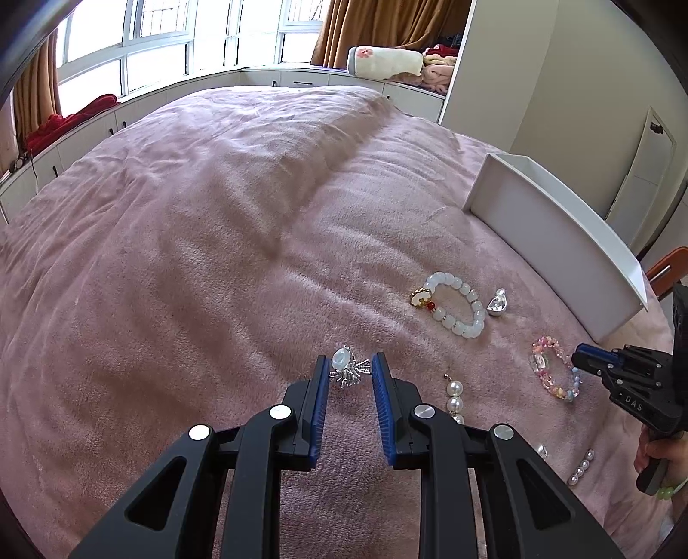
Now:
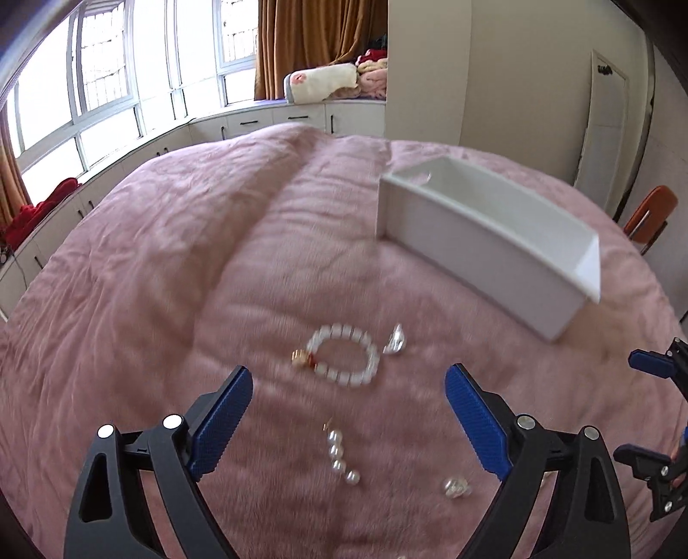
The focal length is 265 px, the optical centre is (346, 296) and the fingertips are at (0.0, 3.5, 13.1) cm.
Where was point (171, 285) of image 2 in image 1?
[254, 187]
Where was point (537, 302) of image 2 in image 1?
[596, 303]
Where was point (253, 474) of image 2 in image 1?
[367, 428]
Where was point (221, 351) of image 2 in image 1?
[322, 271]
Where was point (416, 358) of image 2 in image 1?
[512, 324]
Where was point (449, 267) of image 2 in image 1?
[527, 253]
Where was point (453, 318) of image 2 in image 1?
[535, 297]
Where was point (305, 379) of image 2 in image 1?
[424, 320]
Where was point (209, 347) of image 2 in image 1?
[304, 263]
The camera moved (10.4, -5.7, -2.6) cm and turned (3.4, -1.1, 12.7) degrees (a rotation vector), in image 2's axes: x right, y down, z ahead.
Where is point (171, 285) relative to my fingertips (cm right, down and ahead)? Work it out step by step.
In image 1: (254, 187)
Lens distortion: too large to triangulate
Depth by eye: about 26.1 cm
Right of the camera: about -20.6 cm
Down from the camera: about -1.3 cm
From the fingertips = (right, down, depth) - fingertips = (-20.6, -1.3, 26.1) - (0.0, 3.5, 13.1) = (-20.6, -4.8, 13.0) cm
Would closing now pinch that exact spot? no
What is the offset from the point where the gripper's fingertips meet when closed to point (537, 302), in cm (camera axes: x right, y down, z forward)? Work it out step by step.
In image 1: (596, 303)
Lens distortion: too large to triangulate
Depth by eye: about 24.1 cm
Right of the camera: about 21.6 cm
Down from the camera: about 0.6 cm
From the fingertips = (right, down, depth) - fingertips = (21.6, 0.6, 24.1) - (0.0, 3.5, 13.1) = (21.6, -2.9, 11.0) cm
Would closing now pinch that exact spot? no
